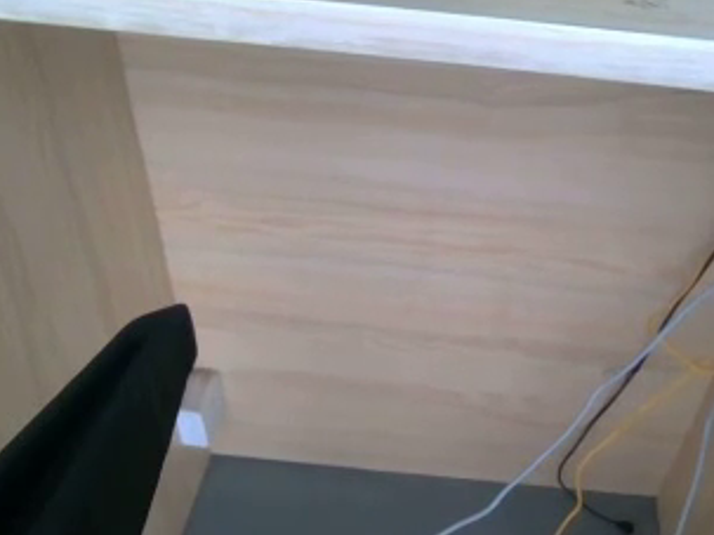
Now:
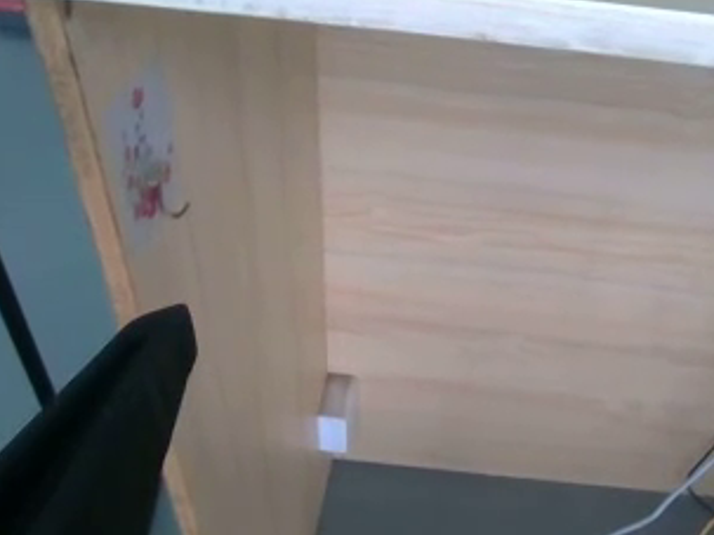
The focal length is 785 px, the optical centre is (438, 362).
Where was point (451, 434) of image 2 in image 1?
[320, 428]
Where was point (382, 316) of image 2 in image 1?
[231, 310]
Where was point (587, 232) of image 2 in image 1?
[412, 223]
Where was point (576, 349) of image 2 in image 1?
[425, 342]
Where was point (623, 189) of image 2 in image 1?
[439, 180]
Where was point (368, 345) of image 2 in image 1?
[222, 338]
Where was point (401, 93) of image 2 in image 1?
[205, 86]
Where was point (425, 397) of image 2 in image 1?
[288, 390]
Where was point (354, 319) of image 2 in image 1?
[204, 312]
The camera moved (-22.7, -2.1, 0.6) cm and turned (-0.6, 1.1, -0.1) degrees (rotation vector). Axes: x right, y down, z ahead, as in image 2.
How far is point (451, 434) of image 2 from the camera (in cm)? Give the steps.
In image 1: (320, 428)
Lens distortion: small
Without the rotation = (320, 428) rotated by (0.6, -1.1, 0.1) degrees = (305, 420)
Parallax in x = 305 - 451 = -146 px
Pixels from centre = 305 - 438 = -133 px
Depth = (focal length * move right - pixels from centre * move ahead) / parallax = (785 * (-22.7) - (-133) * 0.6) / (-146) = (-17819.5 - (-79.8)) / (-146) = -17739.7 / (-146) = 121.5 cm
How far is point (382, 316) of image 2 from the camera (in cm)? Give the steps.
In image 1: (231, 310)
Lens distortion: small
Without the rotation = (231, 310) rotated by (0.6, -1.1, 0.1) degrees = (215, 301)
Parallax in x = 215 - 382 = -167 px
Pixels from centre = 215 - 438 = -223 px
Depth = (focal length * move right - pixels from centre * move ahead) / parallax = (785 * (-22.7) - (-223) * 0.6) / (-167) = (-17819.5 - (-133.8)) / (-167) = -17685.7 / (-167) = 105.9 cm
